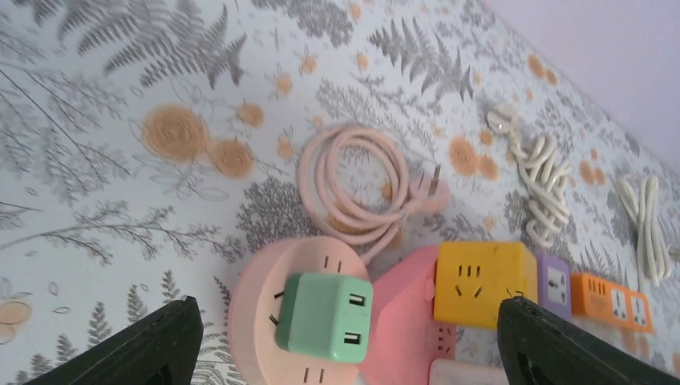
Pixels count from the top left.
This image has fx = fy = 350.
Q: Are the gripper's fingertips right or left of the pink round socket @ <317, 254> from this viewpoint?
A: right
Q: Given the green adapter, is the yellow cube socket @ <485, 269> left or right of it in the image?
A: right
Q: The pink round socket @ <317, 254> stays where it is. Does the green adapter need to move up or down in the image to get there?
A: up
